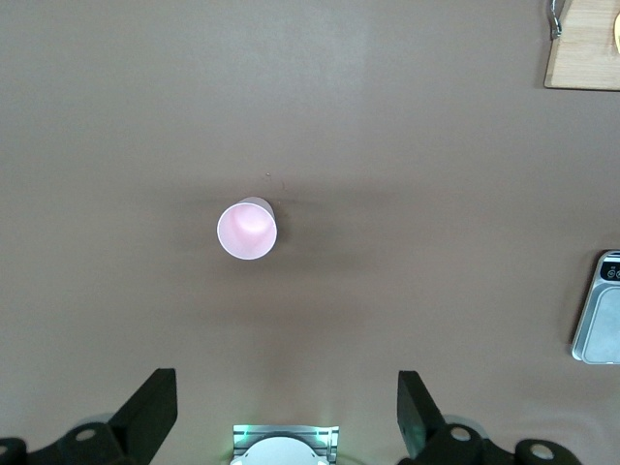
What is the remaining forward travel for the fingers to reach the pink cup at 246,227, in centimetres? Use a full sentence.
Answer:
Measured along the approach axis, the fingertips are short of the pink cup at 246,227 by 39.4 centimetres.
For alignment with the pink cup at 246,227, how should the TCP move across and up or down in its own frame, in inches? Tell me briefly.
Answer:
It's 3.5 inches to the left and 1.6 inches up.
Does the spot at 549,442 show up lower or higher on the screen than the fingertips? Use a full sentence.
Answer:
In the image, the spot at 549,442 appears lower than the fingertips.
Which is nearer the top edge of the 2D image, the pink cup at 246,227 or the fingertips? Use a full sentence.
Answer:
The pink cup at 246,227 is closer to the top edge than the fingertips.
